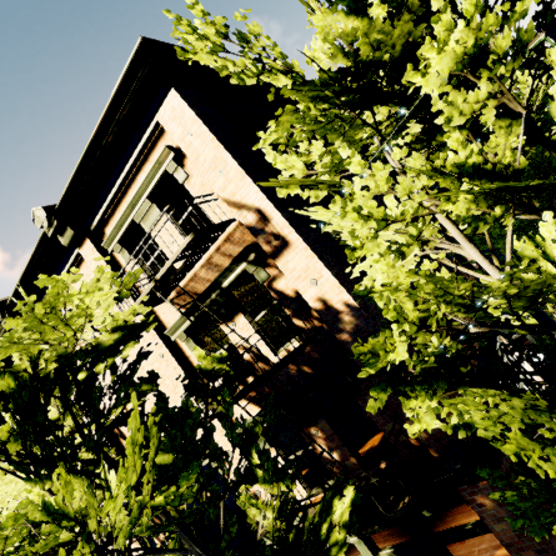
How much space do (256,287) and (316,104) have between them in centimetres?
509

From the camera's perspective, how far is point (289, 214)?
8064 mm

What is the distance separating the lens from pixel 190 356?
10741 millimetres

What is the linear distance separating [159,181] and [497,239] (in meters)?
8.89

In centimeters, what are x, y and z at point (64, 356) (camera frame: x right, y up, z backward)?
(-291, -103, -550)

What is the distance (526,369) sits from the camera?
11714 mm

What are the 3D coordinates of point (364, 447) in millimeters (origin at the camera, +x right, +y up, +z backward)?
(2077, -4070, -10450)

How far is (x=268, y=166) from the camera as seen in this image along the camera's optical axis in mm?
9357

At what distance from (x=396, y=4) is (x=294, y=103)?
33.0ft

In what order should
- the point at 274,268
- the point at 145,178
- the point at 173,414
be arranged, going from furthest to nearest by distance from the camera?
the point at 145,178 > the point at 274,268 > the point at 173,414

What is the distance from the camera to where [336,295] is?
780 centimetres

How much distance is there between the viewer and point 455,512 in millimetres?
13270

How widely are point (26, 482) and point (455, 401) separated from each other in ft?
19.6

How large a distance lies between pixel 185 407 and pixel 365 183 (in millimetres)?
5658

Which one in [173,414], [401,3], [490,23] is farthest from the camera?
[173,414]

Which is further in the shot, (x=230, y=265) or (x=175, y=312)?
(x=175, y=312)

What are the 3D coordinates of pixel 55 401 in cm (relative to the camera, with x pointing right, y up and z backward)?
(-394, -213, -724)

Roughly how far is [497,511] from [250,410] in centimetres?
526

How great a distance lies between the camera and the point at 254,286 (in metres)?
9.16

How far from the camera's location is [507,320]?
5.27 m

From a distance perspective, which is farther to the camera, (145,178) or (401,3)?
(145,178)

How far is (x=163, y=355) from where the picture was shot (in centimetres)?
1087

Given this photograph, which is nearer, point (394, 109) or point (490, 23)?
point (490, 23)
